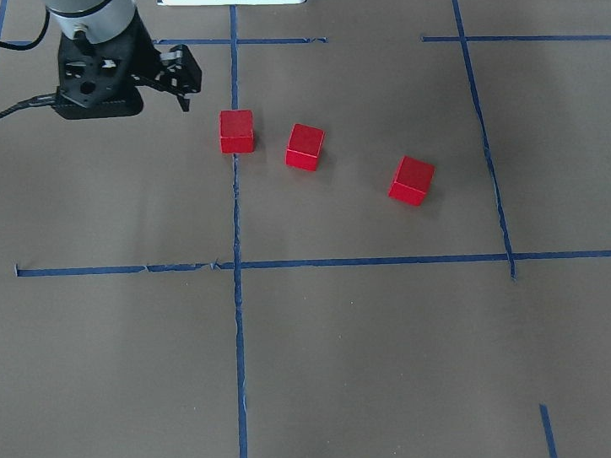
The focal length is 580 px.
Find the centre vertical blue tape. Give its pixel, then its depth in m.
(241, 374), 0.776 m
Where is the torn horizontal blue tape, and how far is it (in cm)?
(81, 271), 82.0 cm
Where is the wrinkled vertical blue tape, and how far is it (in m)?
(468, 69), 0.997 m
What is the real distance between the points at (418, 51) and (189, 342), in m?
0.62
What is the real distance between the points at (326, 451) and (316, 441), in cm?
1.7
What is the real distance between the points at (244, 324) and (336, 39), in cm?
51.6
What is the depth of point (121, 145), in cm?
90.6
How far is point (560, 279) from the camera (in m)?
0.85
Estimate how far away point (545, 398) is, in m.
0.78
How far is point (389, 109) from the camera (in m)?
0.96
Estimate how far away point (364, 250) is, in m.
0.85
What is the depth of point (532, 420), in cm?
76.0
